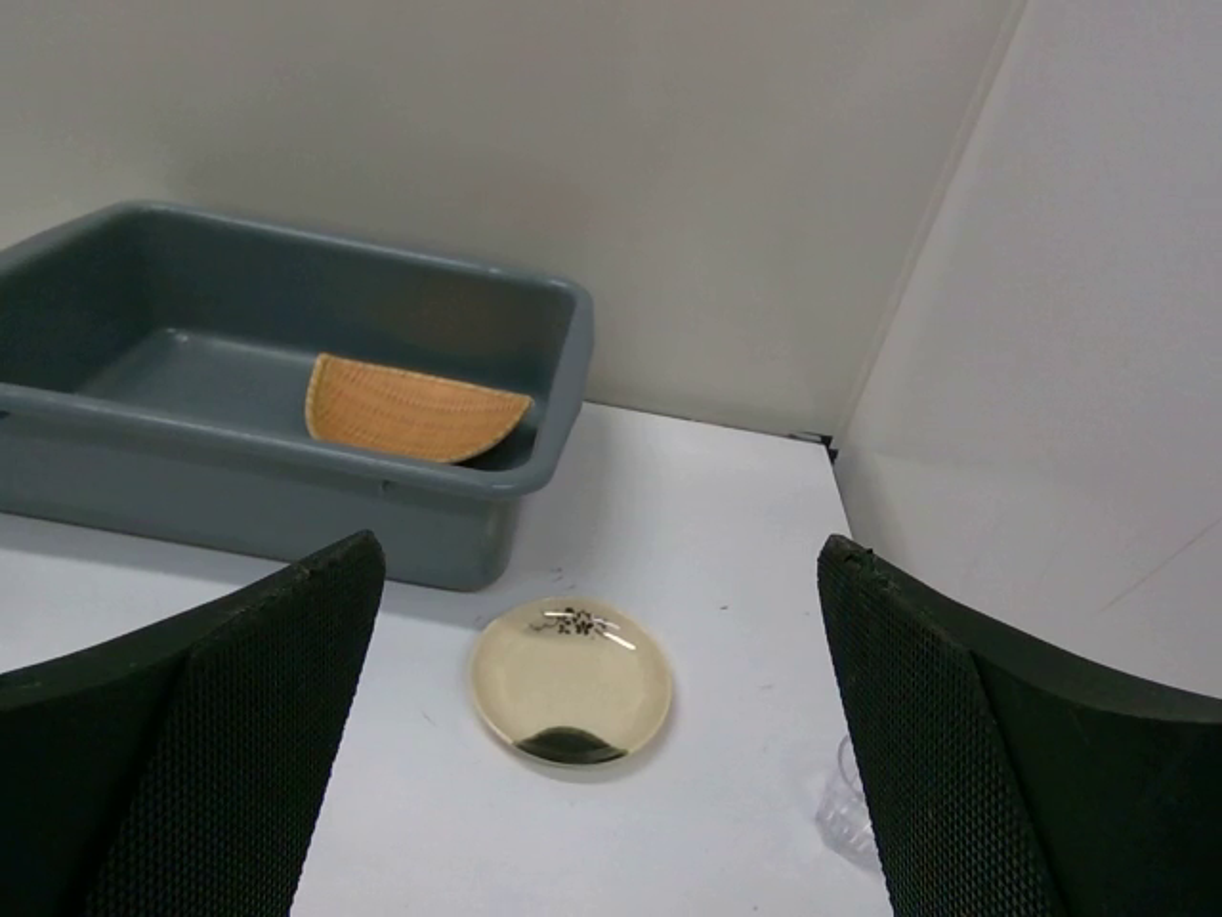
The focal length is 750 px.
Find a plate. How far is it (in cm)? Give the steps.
Pixel: (569, 682)
Edges: (472, 681), (671, 681)
Size in the image = 671 - 472 = 199 px
True size: about 14.9 cm
Depth = focal length * true size / size in the image = 750 * 14.9 / 199 = 56.2 cm
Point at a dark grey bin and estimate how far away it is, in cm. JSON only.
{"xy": [163, 329], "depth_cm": 82.5}
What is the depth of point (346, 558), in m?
0.131
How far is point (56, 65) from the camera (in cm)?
72.7
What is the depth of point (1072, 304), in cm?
52.1
